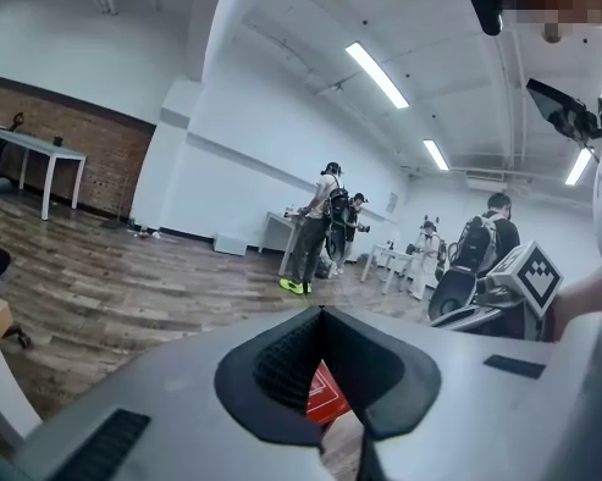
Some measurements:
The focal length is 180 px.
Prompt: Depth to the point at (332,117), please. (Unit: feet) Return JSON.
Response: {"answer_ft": 10.1}

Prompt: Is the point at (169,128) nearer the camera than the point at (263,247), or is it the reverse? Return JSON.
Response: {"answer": "point at (169,128)"}

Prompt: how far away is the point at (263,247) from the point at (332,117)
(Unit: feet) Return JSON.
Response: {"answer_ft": 9.3}

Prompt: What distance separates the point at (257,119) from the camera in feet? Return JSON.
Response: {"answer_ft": 8.2}

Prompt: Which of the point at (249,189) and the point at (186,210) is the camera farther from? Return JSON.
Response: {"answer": "point at (249,189)"}

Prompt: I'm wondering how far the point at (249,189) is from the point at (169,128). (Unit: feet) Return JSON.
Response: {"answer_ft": 4.9}

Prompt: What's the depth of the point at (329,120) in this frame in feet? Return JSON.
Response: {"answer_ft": 10.1}

